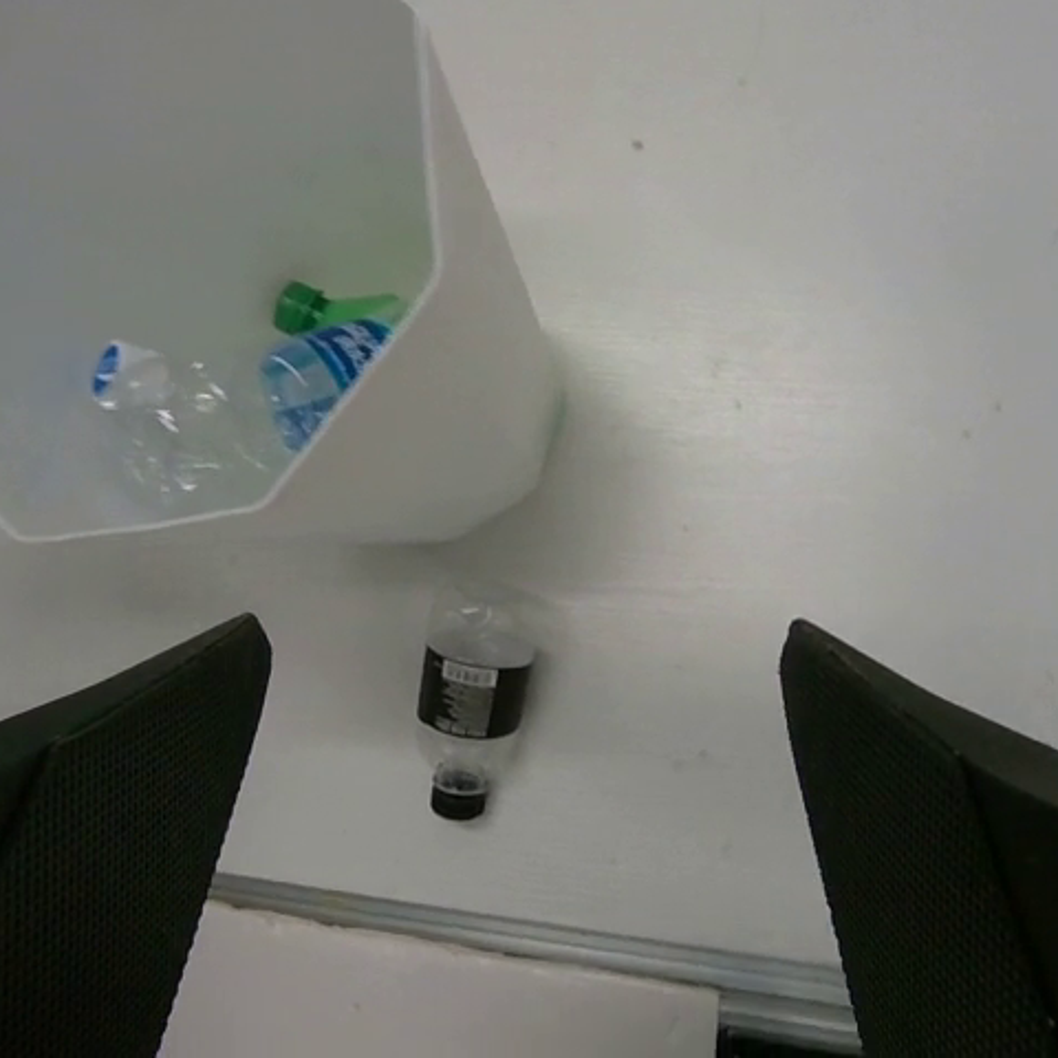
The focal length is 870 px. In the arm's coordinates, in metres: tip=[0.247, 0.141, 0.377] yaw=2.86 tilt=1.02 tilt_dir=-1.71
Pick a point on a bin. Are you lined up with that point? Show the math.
Bin: at (109, 170)
Spot straight below the gripper: (694, 643)
Offset right in the picture ≈ -0.220 m
Offset up in the picture ≈ 0.193 m
Picture right, in the arm's axes = (cos(yaw), sin(yaw)) = (cos(2.86), sin(2.86)) = (-0.961, 0.278)
Picture up, in the arm's axes = (-sin(yaw), cos(yaw)) = (-0.278, -0.961)
Move = offset right × picture right + offset up × picture up = -0.220 × (-0.961, 0.278) + 0.193 × (-0.278, -0.961) = (0.158, -0.247) m
Goal = tip + move = (0.247, 0.141) + (0.158, -0.247) = (0.405, -0.106) m
Distance to move = √(0.158² + (-0.247)²) = 0.293 m
Lined up (within 0.02 m)? 0.293 ≥ 0.02, so no
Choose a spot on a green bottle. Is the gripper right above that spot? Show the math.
Green bottle: at (305, 309)
Spot straight below the gripper: (694, 643)
Offset right in the picture ≈ -0.206 m
Offset up in the picture ≈ 0.183 m
Picture right, in the arm's axes = (cos(yaw), sin(yaw)) = (cos(2.86), sin(2.86)) = (-0.961, 0.278)
Picture up, in the arm's axes = (-sin(yaw), cos(yaw)) = (-0.278, -0.961)
Move = offset right × picture right + offset up × picture up = -0.206 × (-0.961, 0.278) + 0.183 × (-0.278, -0.961) = (0.147, -0.233) m
Goal = tip + move = (0.247, 0.141) + (0.147, -0.233) = (0.394, -0.092) m
Distance to move = √(0.147² + (-0.233)²) = 0.275 m
Lined up (within 0.02 m)? 0.275 ≥ 0.02, so no
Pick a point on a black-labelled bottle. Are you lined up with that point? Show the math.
Black-labelled bottle: at (481, 655)
Spot straight below the gripper: (694, 643)
Offset right in the picture ≈ -0.109 m
Offset up in the picture ≈ -0.008 m
Picture right, in the arm's axes = (cos(yaw), sin(yaw)) = (cos(2.86), sin(2.86)) = (-0.961, 0.278)
Picture up, in the arm's axes = (-sin(yaw), cos(yaw)) = (-0.278, -0.961)
Move = offset right × picture right + offset up × picture up = -0.109 × (-0.961, 0.278) + (-0.008) × (-0.278, -0.961) = (0.107, -0.023) m
Goal = tip + move = (0.247, 0.141) + (0.107, -0.023) = (0.354, 0.118) m
Distance to move = √(0.107² + (-0.023)²) = 0.109 m
Lined up (within 0.02 m)? 0.109 ≥ 0.02, so no
